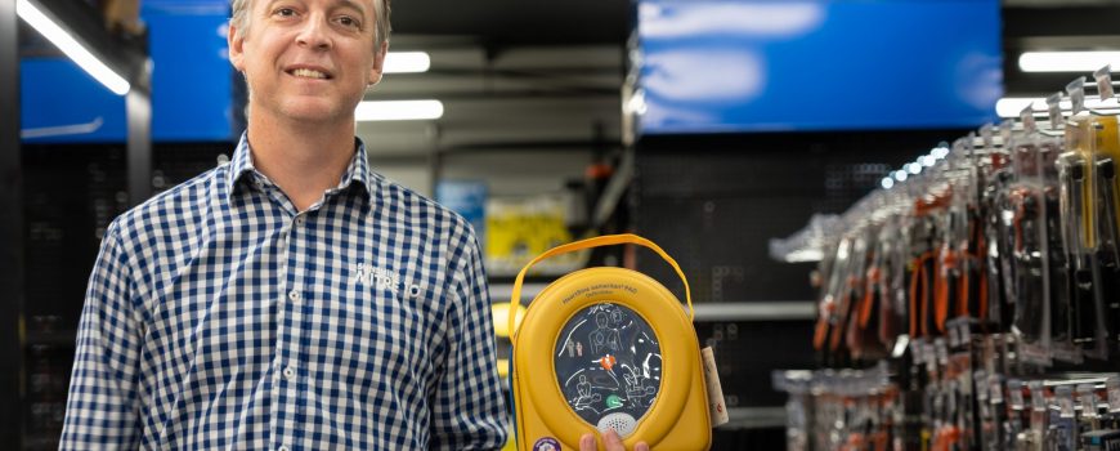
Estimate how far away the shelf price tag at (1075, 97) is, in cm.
278.8
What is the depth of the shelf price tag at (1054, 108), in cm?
294.7
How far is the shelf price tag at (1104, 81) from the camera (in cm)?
268.0
